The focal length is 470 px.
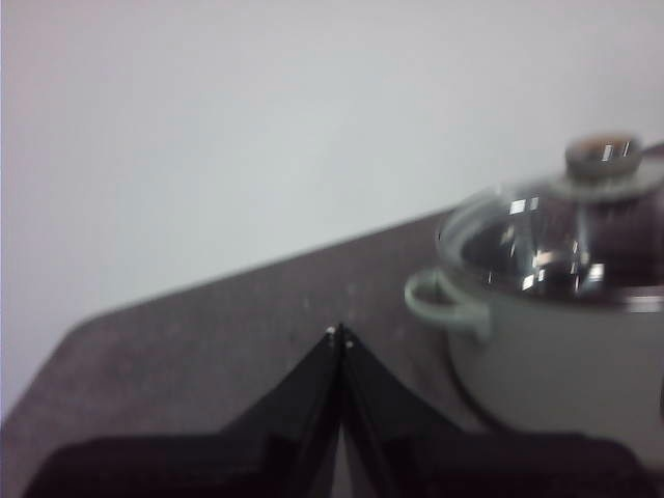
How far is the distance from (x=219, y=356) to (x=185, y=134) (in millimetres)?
347

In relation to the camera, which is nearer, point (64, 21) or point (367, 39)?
point (64, 21)

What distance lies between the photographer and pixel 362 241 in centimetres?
78.2

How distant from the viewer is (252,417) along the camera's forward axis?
8.5cm

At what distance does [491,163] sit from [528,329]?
0.621m

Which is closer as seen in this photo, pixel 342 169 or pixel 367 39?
pixel 367 39

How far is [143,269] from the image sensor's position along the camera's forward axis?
29.85 inches

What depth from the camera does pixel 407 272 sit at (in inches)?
25.26

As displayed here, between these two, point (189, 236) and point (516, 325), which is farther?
point (189, 236)

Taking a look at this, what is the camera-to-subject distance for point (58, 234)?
2.337 ft

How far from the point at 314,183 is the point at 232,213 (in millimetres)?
143

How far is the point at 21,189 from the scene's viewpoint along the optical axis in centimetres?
68.3

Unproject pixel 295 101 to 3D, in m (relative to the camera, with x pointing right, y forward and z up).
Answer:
(-0.069, 0.731, 0.230)

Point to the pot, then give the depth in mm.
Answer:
[561,363], 269 mm

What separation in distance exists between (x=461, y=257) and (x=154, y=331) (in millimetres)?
479

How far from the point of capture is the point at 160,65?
67.4 cm

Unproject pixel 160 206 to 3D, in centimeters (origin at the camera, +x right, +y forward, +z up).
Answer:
(-27.8, 73.3, 6.6)

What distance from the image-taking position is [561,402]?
279 mm

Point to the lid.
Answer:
(550, 243)
